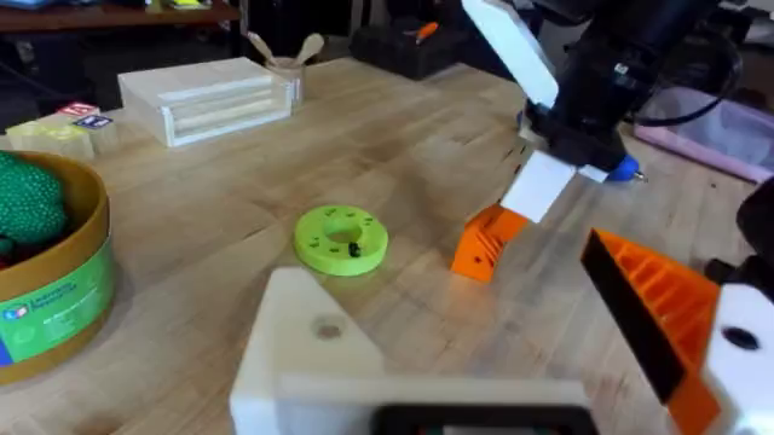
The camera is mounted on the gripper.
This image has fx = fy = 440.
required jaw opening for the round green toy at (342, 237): 9 cm
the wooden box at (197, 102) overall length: 21 cm
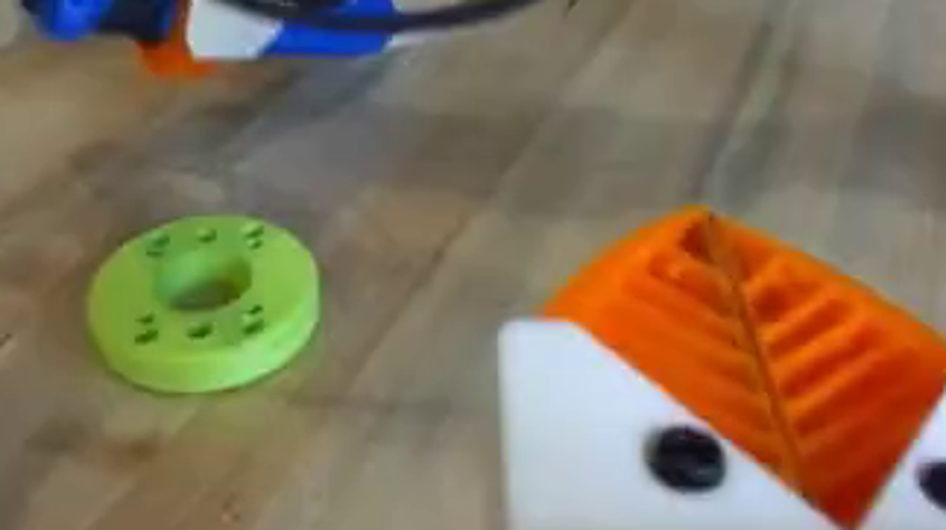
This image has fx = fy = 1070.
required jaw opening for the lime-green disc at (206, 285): 9 cm
